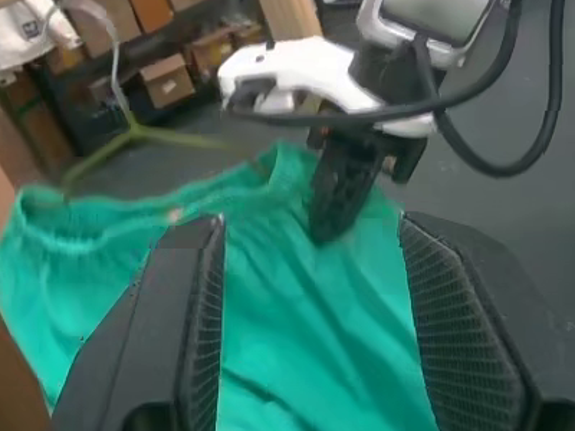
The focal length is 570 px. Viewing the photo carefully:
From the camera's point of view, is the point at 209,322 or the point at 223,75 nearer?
the point at 209,322

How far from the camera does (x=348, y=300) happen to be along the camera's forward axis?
12.51 inches

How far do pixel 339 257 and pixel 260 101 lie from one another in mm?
97

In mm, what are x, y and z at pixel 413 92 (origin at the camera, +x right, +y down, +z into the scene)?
(60, -59, 268)

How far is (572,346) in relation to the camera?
65 mm

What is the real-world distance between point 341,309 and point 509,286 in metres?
0.25

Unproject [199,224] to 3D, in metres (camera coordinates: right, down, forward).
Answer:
(-0.014, 0.001, 0.089)

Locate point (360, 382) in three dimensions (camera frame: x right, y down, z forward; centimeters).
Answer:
(3.9, 8.9, 31.1)

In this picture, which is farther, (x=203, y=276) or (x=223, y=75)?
(x=223, y=75)

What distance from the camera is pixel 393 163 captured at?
297mm

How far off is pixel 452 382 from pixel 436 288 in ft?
0.04

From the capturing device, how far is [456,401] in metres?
0.08

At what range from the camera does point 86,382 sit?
6.3cm

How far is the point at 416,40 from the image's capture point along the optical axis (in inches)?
10.30

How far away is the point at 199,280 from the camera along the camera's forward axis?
7.4cm

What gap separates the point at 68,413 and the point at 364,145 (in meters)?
0.24

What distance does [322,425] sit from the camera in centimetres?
30.2

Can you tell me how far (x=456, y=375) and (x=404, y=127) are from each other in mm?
206

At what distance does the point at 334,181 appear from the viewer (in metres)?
0.30
